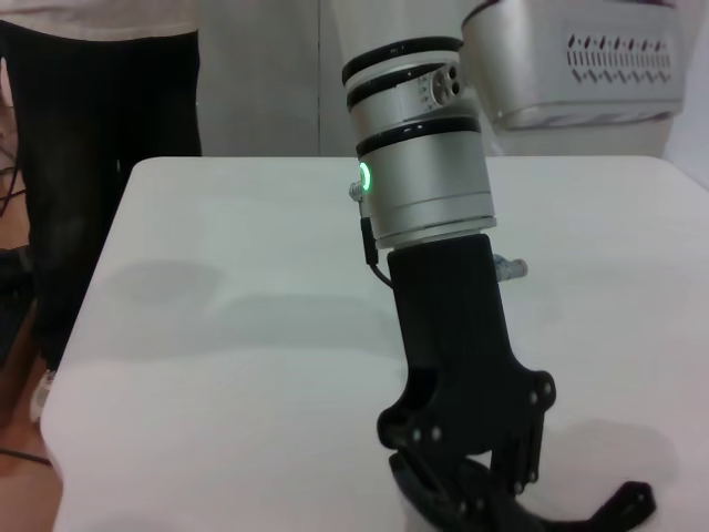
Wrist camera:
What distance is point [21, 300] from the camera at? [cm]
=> It's roughly 162.5 cm from the lens.
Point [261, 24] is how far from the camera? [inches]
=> It's roughly 66.0 in from the lens.
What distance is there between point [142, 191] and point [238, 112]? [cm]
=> Around 123.0 cm, point to point.
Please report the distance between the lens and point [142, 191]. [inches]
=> About 24.6 in from the camera.
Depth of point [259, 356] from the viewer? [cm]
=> 43.9 cm from the camera.
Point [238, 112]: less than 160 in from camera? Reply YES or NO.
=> YES
